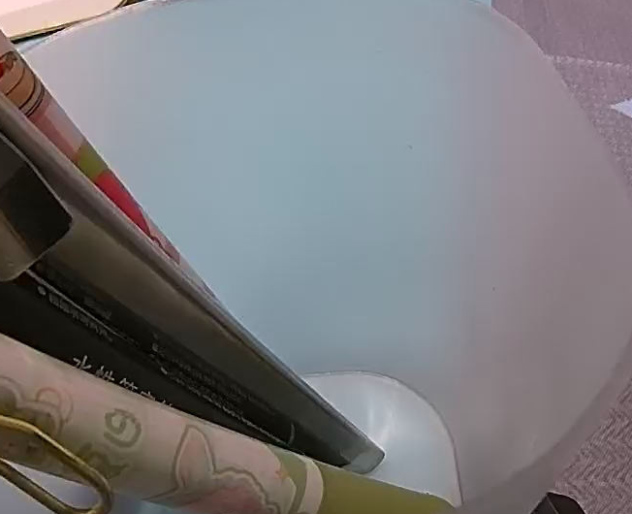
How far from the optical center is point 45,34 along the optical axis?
0.301 meters

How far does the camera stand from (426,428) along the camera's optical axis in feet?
0.423

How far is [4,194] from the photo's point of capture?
53 mm

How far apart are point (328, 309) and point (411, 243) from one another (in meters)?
0.027

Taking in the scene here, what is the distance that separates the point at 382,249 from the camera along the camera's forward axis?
0.403ft

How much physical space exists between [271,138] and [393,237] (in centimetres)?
3.1

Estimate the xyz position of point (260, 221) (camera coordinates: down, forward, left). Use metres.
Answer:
(-0.007, 0.124, 0.012)

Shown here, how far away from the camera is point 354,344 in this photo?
0.138 meters

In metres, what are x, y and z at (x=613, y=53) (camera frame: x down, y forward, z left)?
(-0.090, 0.229, -0.130)

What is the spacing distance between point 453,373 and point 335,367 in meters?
0.030

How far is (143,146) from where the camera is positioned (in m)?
0.114

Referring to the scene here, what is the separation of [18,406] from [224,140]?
0.077 metres

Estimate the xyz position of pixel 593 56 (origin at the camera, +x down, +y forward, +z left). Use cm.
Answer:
(-8.7, 22.8, -11.9)

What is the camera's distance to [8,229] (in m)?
0.055

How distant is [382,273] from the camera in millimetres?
126

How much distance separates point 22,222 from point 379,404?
99mm

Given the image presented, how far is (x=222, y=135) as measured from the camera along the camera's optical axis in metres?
0.115
